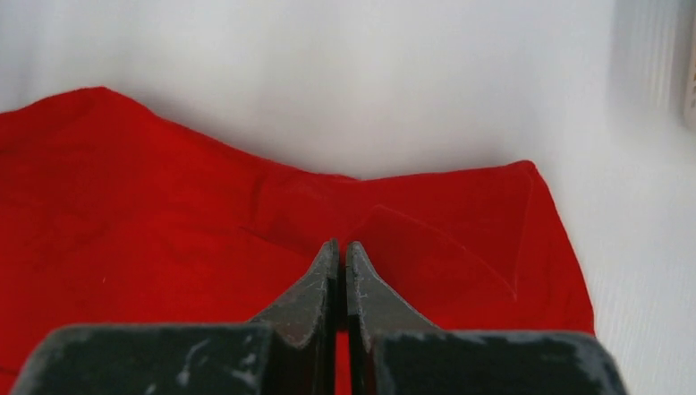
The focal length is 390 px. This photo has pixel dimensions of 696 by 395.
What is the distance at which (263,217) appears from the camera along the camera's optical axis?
1.084ft

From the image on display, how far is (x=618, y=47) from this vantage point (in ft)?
1.014

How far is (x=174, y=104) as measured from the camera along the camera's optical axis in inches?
13.52

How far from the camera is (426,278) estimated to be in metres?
0.300

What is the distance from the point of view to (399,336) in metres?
0.034

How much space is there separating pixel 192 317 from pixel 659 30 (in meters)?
0.456

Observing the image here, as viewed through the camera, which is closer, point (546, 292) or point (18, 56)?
point (546, 292)

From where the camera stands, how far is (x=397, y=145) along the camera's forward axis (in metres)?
0.323

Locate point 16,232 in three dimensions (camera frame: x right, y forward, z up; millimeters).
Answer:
(-299, 350, -31)

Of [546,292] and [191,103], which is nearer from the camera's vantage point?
[546,292]

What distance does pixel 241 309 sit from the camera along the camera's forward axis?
1.079ft

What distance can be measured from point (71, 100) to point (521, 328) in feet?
1.437

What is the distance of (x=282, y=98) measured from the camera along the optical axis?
334 mm

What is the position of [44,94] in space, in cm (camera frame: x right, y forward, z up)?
(-28.0, 35.6, 9.5)

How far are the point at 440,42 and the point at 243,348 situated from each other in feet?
1.098

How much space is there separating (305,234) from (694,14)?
363mm

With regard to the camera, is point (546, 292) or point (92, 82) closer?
point (546, 292)

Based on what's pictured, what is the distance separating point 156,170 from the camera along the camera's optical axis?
342mm

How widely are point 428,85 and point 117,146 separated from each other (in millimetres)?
279

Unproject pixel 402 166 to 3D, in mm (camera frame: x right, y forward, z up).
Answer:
(45, 322, 26)

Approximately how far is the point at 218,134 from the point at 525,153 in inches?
10.23
